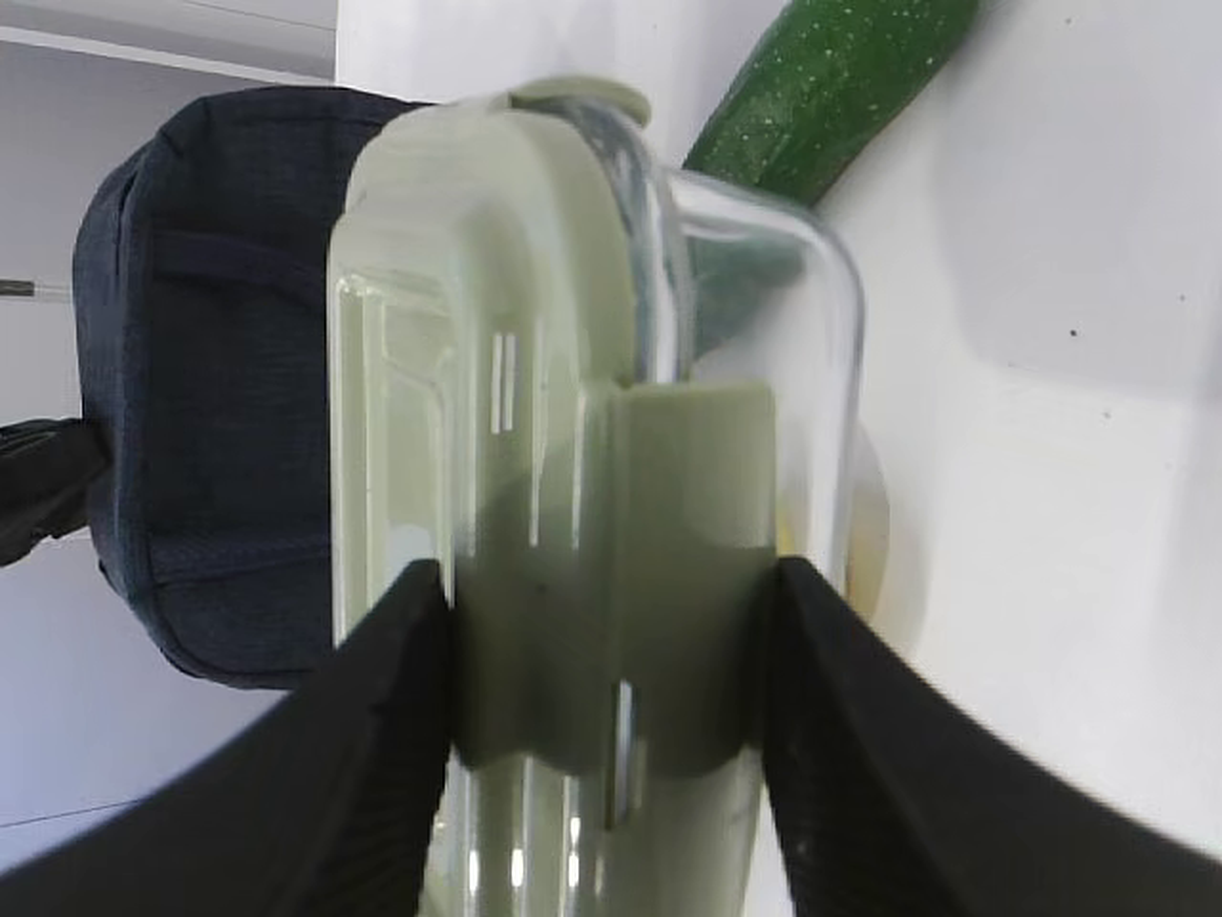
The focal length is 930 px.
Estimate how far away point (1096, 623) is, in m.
0.219
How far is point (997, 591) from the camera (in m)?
0.242
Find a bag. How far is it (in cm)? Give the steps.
Pixel: (201, 243)
Endpoints: (171, 660), (256, 90)
Span in the image = sqrt((256 - 171)^2 + (660 - 90)^2) = 576 px
Actual span: about 21.3 cm
Depth = focal length * actual span / span in the image = 930 * 21.3 / 576 = 34.4 cm
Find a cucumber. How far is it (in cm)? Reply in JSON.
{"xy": [837, 67], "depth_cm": 25.2}
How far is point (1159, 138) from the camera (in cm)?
20.7
